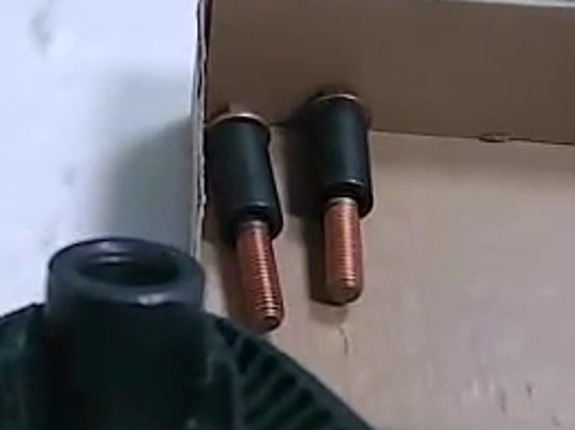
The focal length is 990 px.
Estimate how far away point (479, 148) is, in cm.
31.5
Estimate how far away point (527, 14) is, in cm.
28.9
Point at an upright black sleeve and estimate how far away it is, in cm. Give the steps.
Pixel: (119, 420)
Edges: (42, 399), (195, 406)
Apparent span = sqrt((195 - 42)^2 + (406 - 399)^2) = 153 px
Real span: about 1.9 cm
Distance from the camera = focal length * real span / apparent span = 990 * 1.9 / 153 = 12.3 cm
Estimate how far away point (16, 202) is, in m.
0.291
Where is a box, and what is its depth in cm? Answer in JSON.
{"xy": [433, 7], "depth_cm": 28.9}
